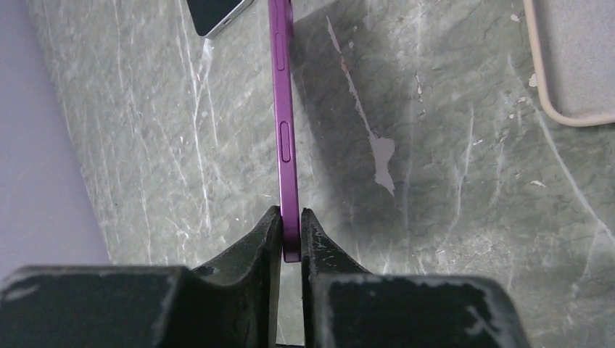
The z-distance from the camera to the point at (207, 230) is 314 millimetres.
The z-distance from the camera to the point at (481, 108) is 150 millimetres.
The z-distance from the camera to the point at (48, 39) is 489 millimetres.
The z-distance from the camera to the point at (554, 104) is 131 millimetres.
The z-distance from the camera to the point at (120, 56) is 357 millimetres.
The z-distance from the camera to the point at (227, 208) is 287 millimetres.
